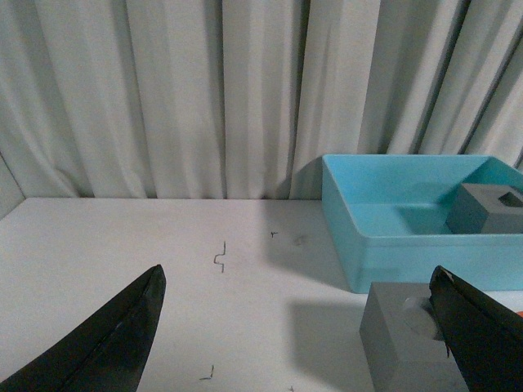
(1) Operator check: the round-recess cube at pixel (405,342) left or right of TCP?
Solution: Right.
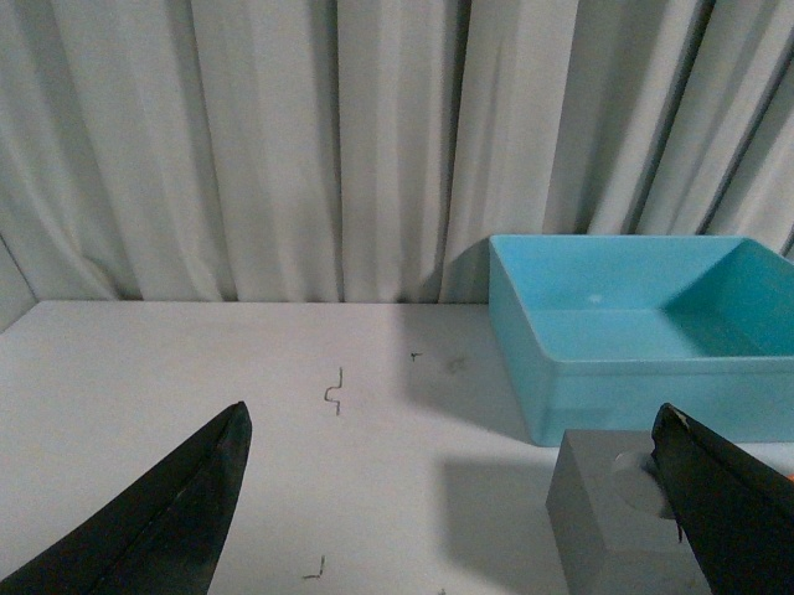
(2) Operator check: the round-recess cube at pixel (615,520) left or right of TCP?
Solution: Right.
